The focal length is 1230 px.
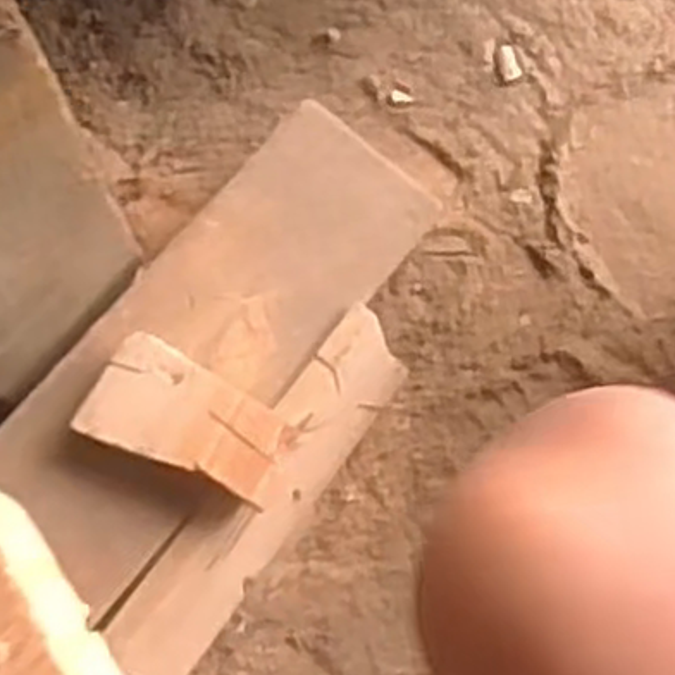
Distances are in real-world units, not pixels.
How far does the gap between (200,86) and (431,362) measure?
0.239 meters

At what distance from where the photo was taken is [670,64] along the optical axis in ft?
2.620

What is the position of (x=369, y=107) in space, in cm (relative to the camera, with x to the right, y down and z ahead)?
(2.1, -15.2, 79.8)

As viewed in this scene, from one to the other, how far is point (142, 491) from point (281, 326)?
11.5 cm

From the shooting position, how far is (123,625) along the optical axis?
2.104 feet

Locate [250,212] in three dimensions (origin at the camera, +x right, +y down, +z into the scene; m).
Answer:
(-0.048, -0.071, 0.684)

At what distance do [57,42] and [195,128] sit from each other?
0.375ft

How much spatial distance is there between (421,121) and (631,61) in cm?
14.8

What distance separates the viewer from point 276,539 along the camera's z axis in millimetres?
722

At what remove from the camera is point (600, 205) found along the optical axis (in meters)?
0.779

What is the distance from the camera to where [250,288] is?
0.678m

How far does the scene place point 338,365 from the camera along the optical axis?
2.197ft

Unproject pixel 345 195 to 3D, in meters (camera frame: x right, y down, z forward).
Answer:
(0.005, -0.081, 0.690)

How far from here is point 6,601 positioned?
26.7 cm

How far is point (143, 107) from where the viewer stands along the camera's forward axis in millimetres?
795

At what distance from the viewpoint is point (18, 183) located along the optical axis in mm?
505
